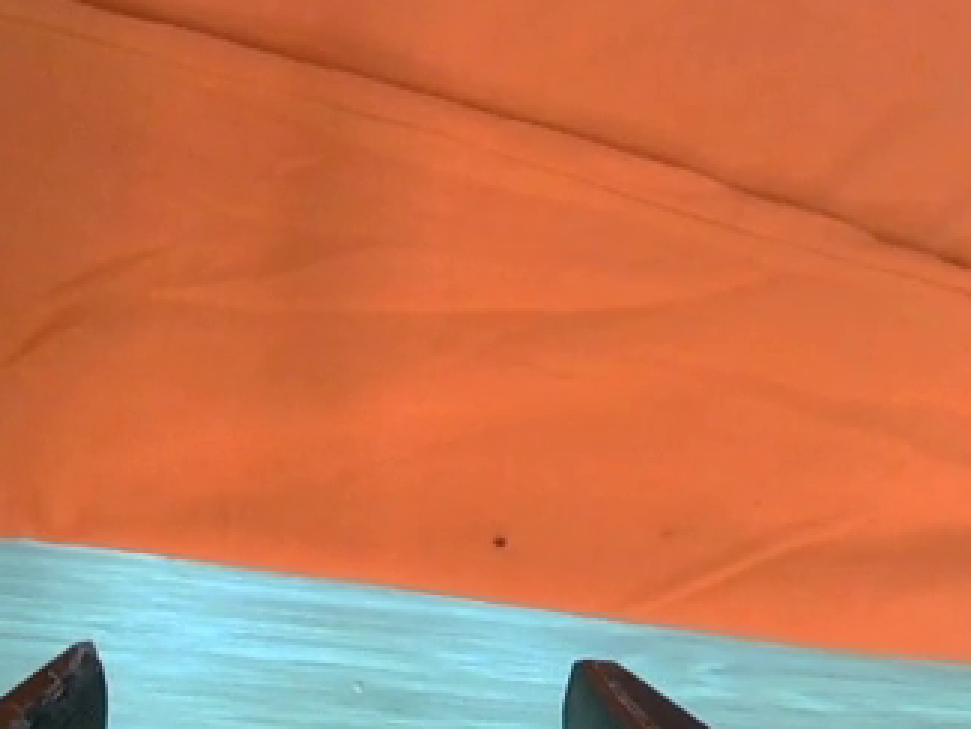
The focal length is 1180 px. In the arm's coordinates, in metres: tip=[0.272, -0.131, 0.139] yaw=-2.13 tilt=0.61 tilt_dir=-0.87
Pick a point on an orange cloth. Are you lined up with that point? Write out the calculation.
Orange cloth: pixel (389, 303)
Going straight down, the gripper lands at: (234, 454)
Offset right in the picture ≈ 0.036 m
Offset up in the picture ≈ 0.033 m
Picture right, in the arm's axes = (cos(yaw), sin(yaw)) = (cos(-2.13), sin(-2.13)) = (-0.531, -0.848)
Picture up, in the arm's axes = (-sin(yaw), cos(yaw)) = (0.848, -0.531)
Move = offset right × picture right + offset up × picture up = 0.036 × (-0.531, -0.848) + 0.033 × (0.848, -0.531) = (0.009, -0.048) m
Target = tip + move = (0.272, -0.131) + (0.009, -0.048) = (0.281, -0.179) m
Distance to move = √(0.009² + (-0.048)²) = 0.049 m
Lined up (within 0.02 m)? 0.049 ≥ 0.02, so no
